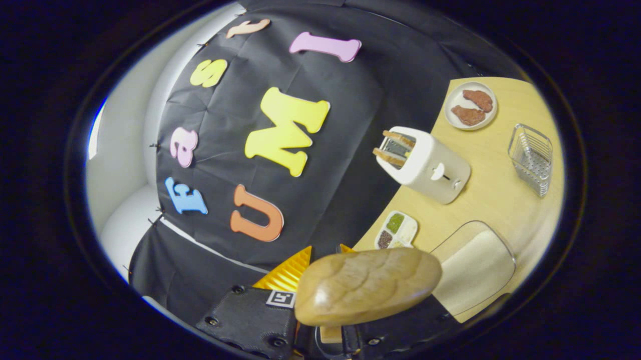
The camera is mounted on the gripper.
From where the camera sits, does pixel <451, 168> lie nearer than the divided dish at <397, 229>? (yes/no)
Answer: yes
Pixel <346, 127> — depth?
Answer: Along the camera's viewing axis, pixel <346, 127> is 57.3 centimetres out.
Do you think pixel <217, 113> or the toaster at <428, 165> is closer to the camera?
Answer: Between pixel <217, 113> and the toaster at <428, 165>, the lens is nearest to the toaster at <428, 165>.
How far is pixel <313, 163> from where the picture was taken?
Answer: The distance between the lens and pixel <313, 163> is 64.5 centimetres.
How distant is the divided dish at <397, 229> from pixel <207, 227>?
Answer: The 3D distance between pixel <207, 227> and the divided dish at <397, 229> comes to 98.6 centimetres.
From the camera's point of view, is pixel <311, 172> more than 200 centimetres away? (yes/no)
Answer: no
